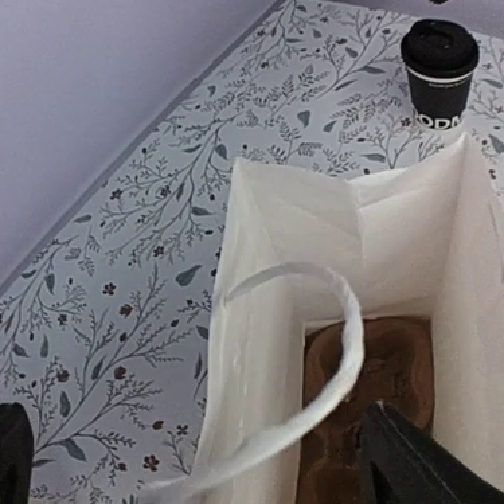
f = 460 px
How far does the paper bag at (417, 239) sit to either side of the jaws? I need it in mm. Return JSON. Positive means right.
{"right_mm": 122}

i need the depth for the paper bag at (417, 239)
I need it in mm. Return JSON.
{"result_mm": 232}

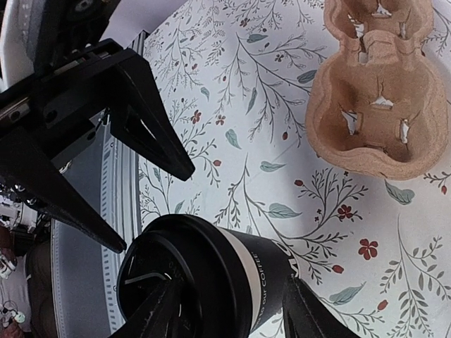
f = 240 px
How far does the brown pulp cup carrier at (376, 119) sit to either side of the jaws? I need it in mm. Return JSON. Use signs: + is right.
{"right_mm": 127}

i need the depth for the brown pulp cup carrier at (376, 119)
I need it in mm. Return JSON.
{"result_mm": 175}

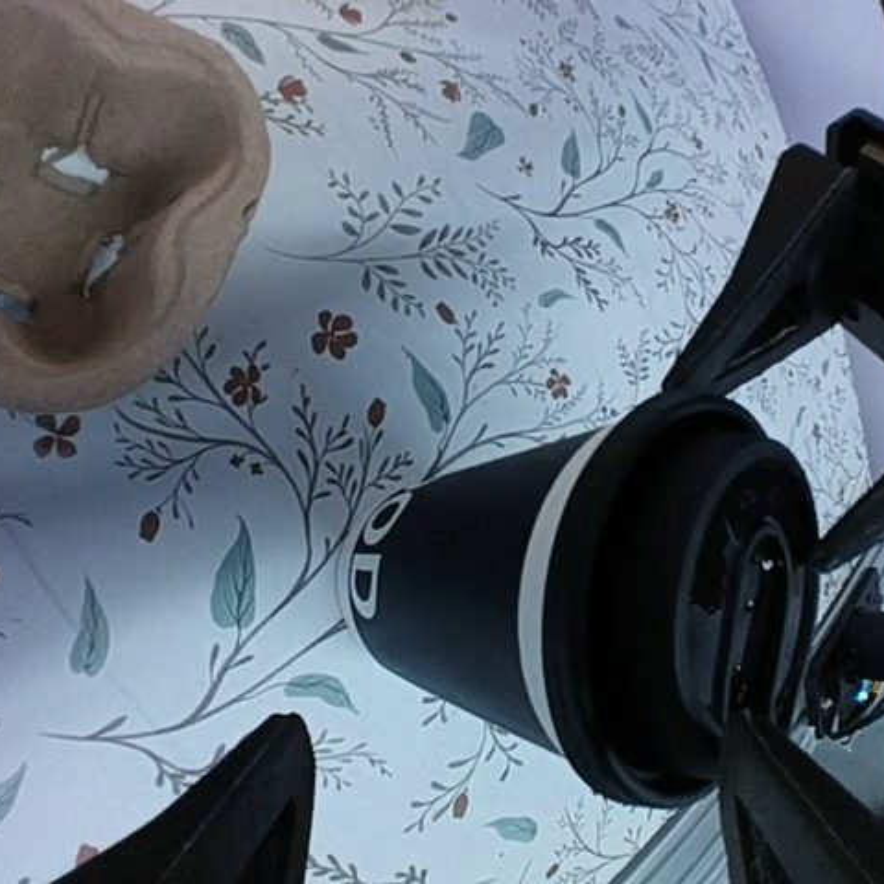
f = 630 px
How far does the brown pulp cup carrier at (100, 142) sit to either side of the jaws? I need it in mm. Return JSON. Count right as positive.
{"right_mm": -114}

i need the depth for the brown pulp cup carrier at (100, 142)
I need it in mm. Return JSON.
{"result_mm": 133}

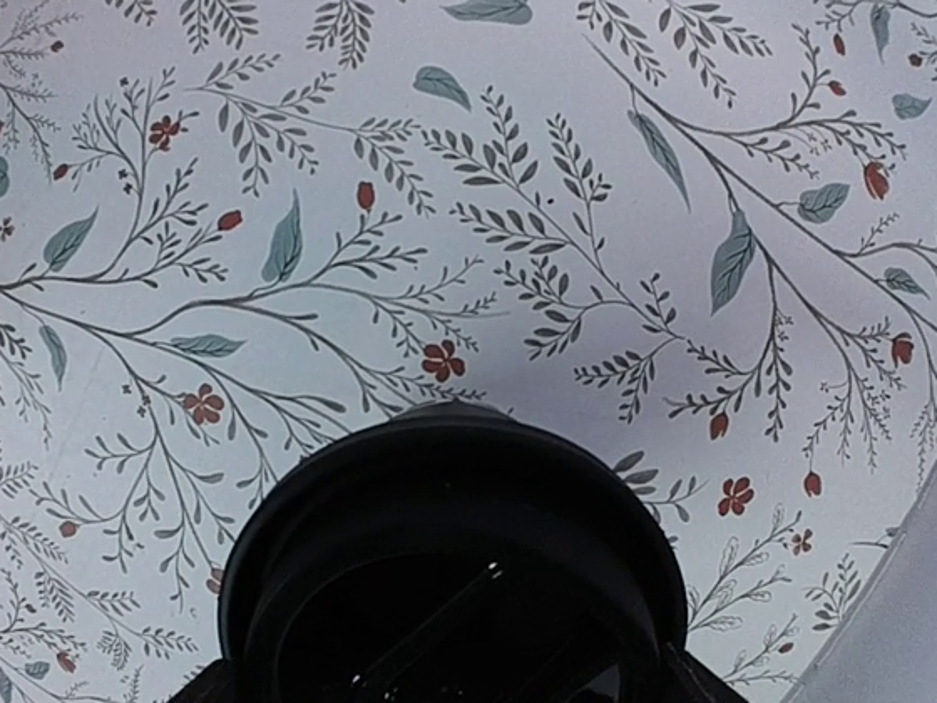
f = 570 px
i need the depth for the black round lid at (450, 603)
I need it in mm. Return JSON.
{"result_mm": 82}

